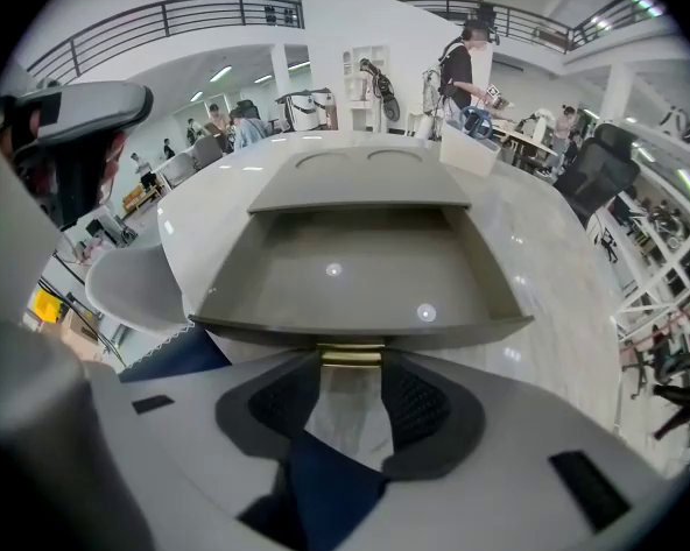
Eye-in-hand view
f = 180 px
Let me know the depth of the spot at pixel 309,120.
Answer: approximately 283.1cm
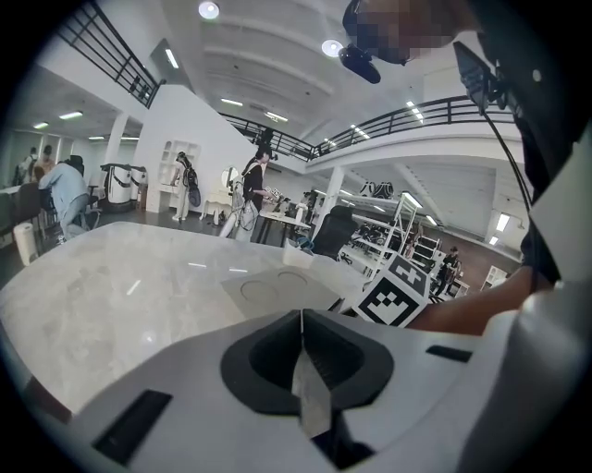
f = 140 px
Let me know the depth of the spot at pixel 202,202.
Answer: approximately 342.6cm
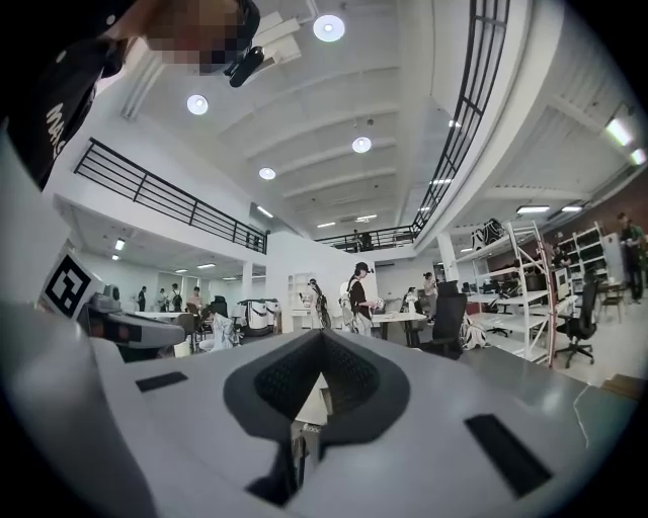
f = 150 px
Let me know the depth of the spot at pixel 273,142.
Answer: approximately 441.5cm
